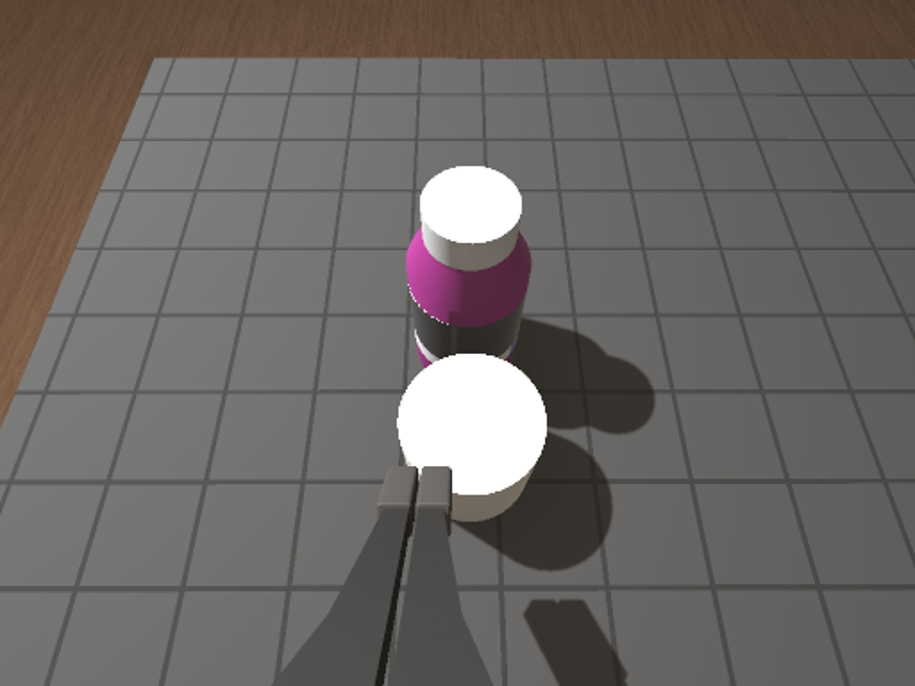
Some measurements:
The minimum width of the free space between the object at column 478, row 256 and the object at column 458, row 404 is 0.6 cm.
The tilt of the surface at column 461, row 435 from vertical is 90°.
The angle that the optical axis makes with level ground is 62°.
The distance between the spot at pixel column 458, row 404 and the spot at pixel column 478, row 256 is 4.9 cm.
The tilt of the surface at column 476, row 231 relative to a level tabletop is 0°.
